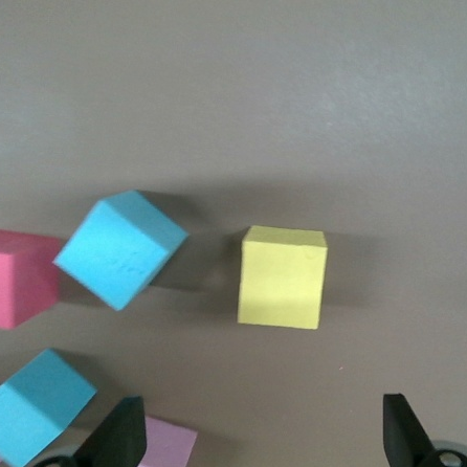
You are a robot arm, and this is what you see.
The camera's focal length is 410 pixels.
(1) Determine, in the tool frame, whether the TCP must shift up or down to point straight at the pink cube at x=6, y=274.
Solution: Up
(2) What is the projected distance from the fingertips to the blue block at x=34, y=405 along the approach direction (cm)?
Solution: Roughly 15.7 cm
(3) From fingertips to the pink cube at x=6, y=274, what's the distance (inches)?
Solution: Roughly 9.5 in
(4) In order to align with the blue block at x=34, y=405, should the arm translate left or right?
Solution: Left
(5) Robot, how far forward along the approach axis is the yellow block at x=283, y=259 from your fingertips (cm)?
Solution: Roughly 13.1 cm
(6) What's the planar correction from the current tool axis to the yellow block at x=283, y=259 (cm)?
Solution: Right by 0.6 cm and up by 4.0 cm
